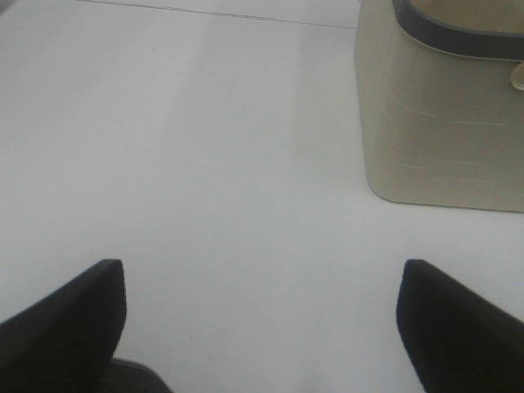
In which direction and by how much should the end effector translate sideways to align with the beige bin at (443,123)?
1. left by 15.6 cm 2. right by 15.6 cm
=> 2. right by 15.6 cm
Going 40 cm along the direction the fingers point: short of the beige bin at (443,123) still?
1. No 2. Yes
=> 1. No
